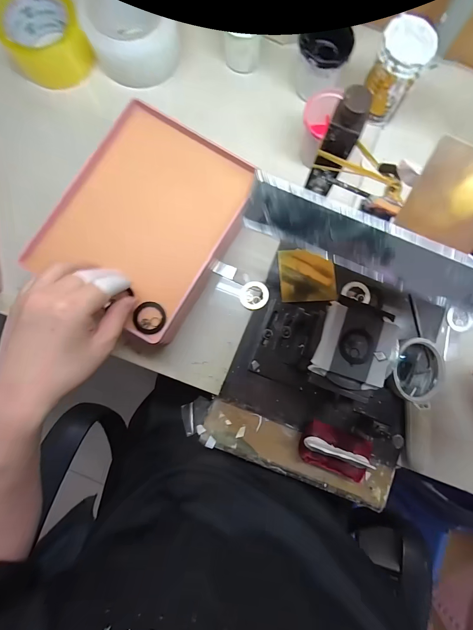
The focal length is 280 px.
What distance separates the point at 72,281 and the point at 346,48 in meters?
0.437

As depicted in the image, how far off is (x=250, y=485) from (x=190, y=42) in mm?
667

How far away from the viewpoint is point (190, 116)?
473 mm

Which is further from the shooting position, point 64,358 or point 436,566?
point 436,566

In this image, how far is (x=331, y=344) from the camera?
11.72 inches

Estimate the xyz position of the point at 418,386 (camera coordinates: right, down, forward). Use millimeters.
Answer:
(239, 96, 353)

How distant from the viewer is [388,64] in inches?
13.79

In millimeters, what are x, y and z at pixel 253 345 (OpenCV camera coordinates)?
(24, 43, 370)

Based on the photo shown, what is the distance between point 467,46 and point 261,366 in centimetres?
56.3

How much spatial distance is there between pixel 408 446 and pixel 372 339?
0.549 ft

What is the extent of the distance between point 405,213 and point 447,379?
0.834ft

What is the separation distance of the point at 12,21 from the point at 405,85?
515 mm

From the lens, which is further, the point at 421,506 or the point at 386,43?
the point at 421,506

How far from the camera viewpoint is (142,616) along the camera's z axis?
0.176 m

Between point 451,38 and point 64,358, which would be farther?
point 451,38

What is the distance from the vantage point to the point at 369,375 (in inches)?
11.47

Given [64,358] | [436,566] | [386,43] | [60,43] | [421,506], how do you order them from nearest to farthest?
[64,358]
[386,43]
[60,43]
[436,566]
[421,506]

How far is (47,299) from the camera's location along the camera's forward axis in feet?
0.794

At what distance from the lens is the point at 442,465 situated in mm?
333

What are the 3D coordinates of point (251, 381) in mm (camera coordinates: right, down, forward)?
(21, 88, 363)

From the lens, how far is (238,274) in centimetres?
39.4

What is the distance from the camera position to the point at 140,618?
0.175 metres

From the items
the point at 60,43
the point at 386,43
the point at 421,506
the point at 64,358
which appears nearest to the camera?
the point at 64,358
